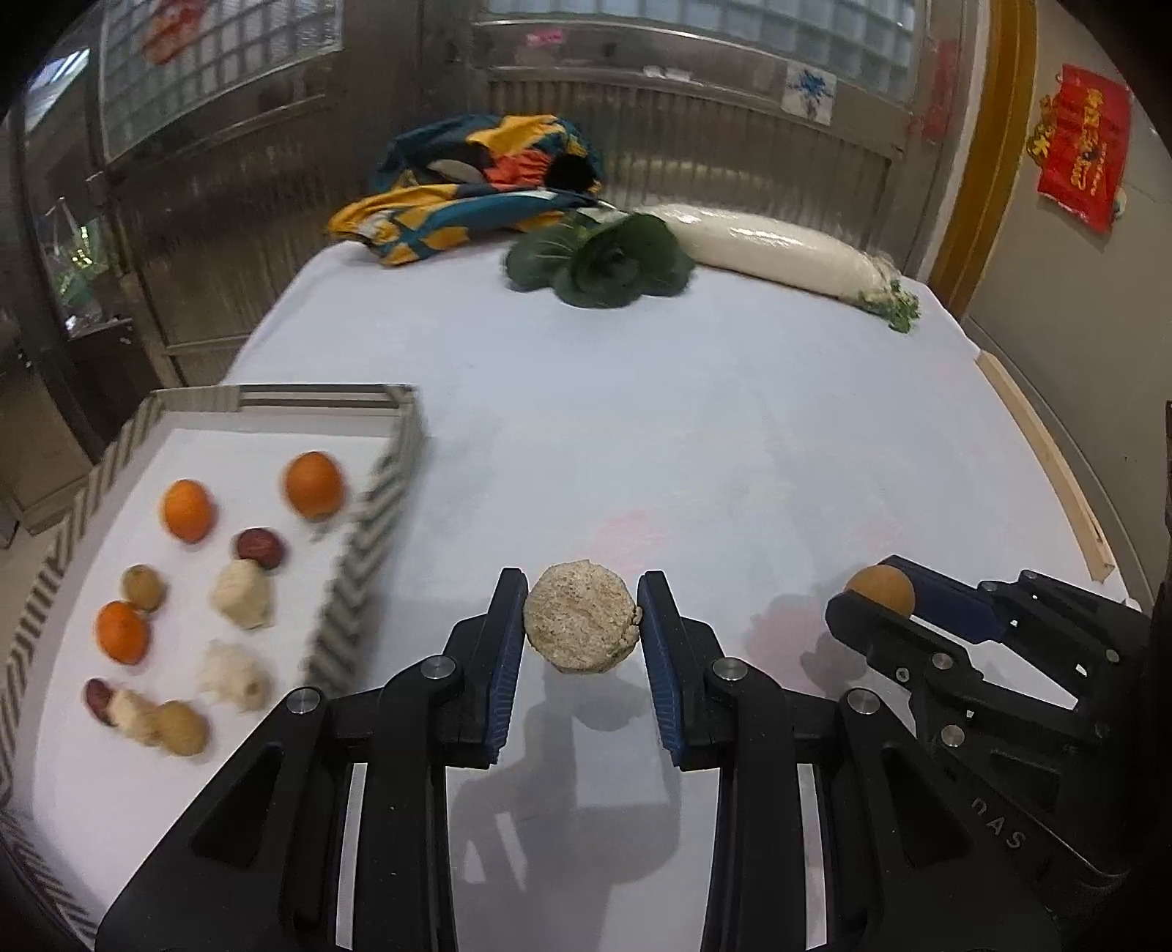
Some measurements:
[request] Tell me how wide the rough beige fruit at pixel (584, 619) is.
[reply] 0.029 m.
[request] Out of the rough beige fruit at pixel (584, 619) and the striped tray, which one is the farther away?
[reply] The striped tray.
[request] how far apart the colourful cloth at pixel (539, 170) and the rough beige fruit at pixel (584, 619)
[reply] 0.525 m.
